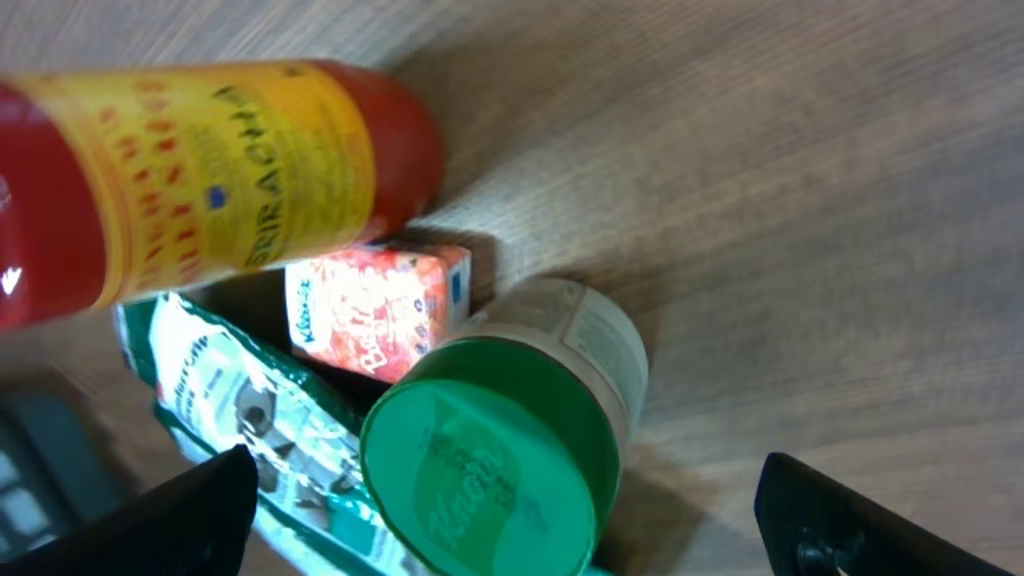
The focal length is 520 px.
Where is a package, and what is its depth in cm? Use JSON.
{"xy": [375, 298], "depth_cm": 19.6}
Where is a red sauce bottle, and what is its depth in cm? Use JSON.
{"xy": [189, 175], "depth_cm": 10.6}
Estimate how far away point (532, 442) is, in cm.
11.7
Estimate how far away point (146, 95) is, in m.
0.105
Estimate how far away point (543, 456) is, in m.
0.117
